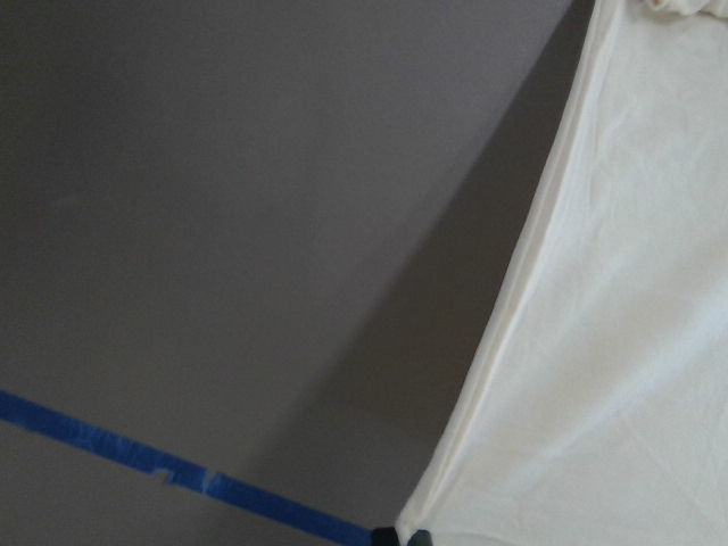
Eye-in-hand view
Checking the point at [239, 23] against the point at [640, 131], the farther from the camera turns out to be the point at [640, 131].
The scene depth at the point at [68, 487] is 21.4 cm.
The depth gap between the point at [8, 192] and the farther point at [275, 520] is 3.6 cm.
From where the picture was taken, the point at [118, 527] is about 22.0 cm away.
